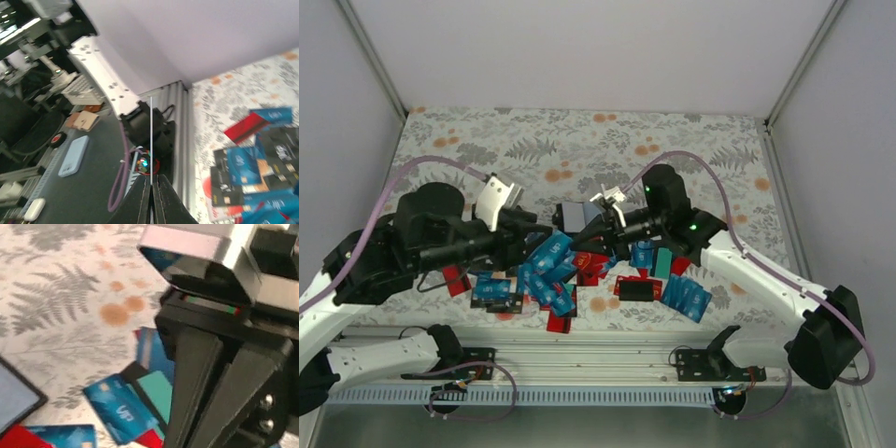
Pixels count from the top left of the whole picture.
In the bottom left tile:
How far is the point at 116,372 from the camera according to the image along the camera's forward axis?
576 millimetres

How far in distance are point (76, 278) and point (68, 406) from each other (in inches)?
8.31

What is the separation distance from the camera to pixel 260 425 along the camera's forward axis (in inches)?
8.43

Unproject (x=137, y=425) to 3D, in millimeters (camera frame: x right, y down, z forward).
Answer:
(-13, 109, 533)

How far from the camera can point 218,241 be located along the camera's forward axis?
15.7 cm

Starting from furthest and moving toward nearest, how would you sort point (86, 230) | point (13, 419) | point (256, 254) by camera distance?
point (86, 230) > point (13, 419) > point (256, 254)

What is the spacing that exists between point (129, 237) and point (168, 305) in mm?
543

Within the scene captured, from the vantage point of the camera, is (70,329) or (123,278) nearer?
(70,329)

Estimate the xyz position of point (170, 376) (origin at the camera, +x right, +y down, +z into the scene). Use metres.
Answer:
(0.029, 0.054, 0.591)

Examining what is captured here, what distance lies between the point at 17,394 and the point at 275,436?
1.168 feet

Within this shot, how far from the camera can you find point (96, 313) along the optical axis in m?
0.627

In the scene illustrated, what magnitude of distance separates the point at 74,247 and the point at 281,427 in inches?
21.21

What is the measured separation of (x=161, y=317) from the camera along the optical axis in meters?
0.224

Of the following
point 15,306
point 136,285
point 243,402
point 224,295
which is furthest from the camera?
point 136,285

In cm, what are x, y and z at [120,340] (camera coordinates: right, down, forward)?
(-3.8, 0.6, 61.0)

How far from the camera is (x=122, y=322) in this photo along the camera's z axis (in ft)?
2.065

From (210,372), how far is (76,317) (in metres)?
0.434

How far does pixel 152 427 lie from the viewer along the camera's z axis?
1.761 feet

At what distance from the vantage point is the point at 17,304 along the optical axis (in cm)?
60.0

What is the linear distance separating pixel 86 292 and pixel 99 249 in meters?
0.098

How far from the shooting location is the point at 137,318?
0.643 m

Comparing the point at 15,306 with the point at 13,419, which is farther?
the point at 15,306

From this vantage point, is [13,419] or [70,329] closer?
[13,419]
